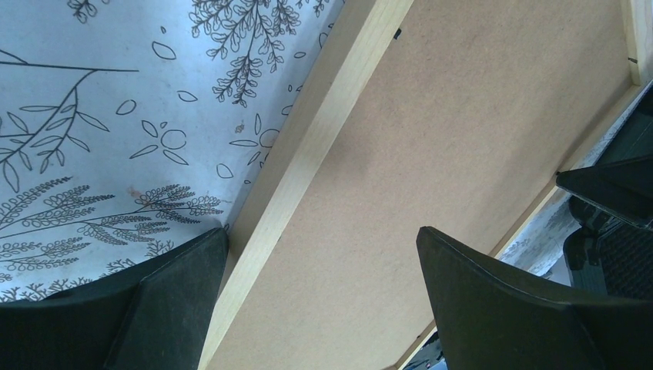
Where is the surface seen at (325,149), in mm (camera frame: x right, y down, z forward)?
(-1, -16, 134)

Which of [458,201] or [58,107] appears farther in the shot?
[458,201]

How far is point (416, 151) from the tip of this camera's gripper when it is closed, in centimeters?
7.5

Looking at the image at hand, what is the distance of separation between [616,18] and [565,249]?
1.231ft

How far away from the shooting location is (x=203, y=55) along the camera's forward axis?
103 mm

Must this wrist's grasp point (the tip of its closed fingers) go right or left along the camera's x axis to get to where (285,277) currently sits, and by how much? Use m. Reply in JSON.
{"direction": "left", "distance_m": 0.022}

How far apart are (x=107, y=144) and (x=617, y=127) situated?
19.68 inches

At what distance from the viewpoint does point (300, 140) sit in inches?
4.97

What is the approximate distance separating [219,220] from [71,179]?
0.184 ft

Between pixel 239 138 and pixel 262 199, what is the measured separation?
27 mm

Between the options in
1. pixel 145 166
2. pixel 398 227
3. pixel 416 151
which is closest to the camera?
pixel 145 166

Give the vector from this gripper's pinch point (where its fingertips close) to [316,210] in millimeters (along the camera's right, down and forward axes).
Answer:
(-4, -8, 20)

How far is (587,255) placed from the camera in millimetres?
460

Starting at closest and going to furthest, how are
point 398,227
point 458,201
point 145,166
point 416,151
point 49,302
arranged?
point 49,302
point 145,166
point 416,151
point 398,227
point 458,201

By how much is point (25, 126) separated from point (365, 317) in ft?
0.854

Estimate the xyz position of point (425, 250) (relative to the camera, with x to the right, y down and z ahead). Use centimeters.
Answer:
(4.0, 2.6, 13.7)

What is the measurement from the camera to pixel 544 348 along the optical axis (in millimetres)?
64

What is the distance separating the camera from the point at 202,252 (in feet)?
0.391

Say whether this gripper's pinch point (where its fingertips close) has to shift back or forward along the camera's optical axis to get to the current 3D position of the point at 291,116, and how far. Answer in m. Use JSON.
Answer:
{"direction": "back", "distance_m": 0.019}

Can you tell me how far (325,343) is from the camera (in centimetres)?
27.1

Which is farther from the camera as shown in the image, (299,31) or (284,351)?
(284,351)

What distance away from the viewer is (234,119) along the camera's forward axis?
0.121m

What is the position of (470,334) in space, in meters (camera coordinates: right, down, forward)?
(0.041, 0.042, 0.095)

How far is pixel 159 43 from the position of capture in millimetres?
95

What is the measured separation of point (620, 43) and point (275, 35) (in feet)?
0.925

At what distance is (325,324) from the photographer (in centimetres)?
25.0
